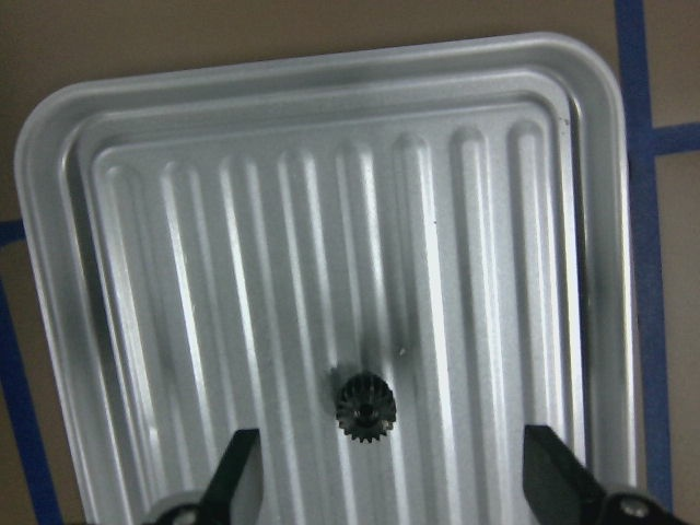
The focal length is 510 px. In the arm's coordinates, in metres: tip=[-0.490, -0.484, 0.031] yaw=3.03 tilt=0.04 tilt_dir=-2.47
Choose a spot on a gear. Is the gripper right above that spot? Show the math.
Gear: at (365, 405)
Spot straight below the gripper: (384, 422)
Offset right in the image ≈ -0.007 m
Offset up in the image ≈ 0.006 m
Image right, in the arm's axes = (cos(yaw), sin(yaw)) = (cos(3.03), sin(3.03)) = (-0.994, 0.111)
Image up, in the arm's axes = (-sin(yaw), cos(yaw)) = (-0.111, -0.994)
Move = offset right · image right + offset up · image up = -0.007 · (-0.994, 0.111) + 0.006 · (-0.111, -0.994) = (0.006, -0.007) m
Goal = tip + move = (-0.490, -0.484) + (0.006, -0.007) = (-0.484, -0.491) m
Distance to move = √(0.006² + (-0.007)²) = 0.009 m
Lined up (within 0.02 m)? 0.009 < 0.02, so yes
